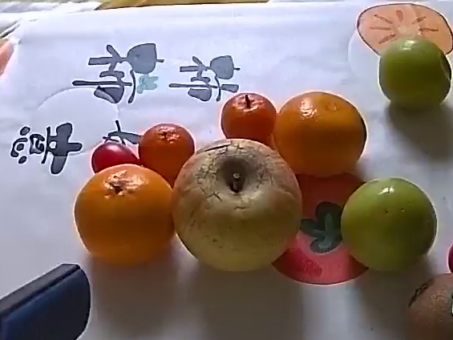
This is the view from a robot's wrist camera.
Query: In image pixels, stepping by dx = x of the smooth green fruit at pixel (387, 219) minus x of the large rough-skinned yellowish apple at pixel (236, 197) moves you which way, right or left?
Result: Right
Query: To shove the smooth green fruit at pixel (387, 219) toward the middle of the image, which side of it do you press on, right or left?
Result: Right
